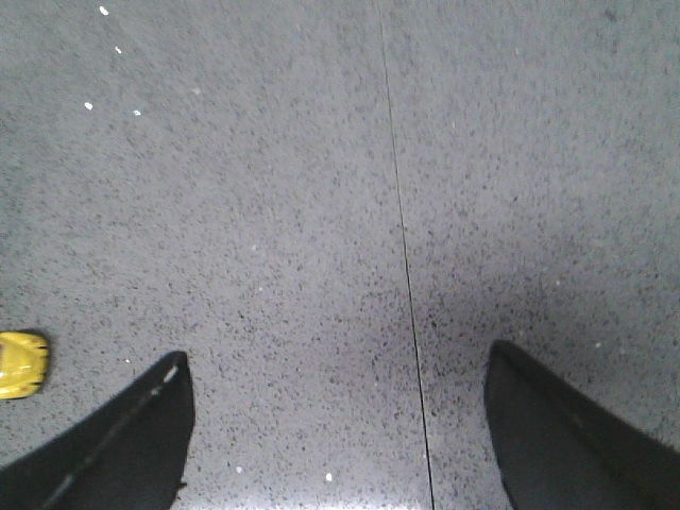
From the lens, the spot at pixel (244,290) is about thirty-eight centimetres away.
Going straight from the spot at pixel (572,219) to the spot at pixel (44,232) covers forty centimetres.
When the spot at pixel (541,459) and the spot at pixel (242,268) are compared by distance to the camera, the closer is the spot at pixel (541,459).
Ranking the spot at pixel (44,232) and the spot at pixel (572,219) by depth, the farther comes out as the spot at pixel (44,232).
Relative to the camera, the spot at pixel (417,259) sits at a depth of thirty-six centimetres.
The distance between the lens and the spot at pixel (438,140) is thirty-nine centimetres.
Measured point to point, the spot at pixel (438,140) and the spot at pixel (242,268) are seventeen centimetres apart.
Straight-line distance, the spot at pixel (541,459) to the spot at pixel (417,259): twenty-eight centimetres.
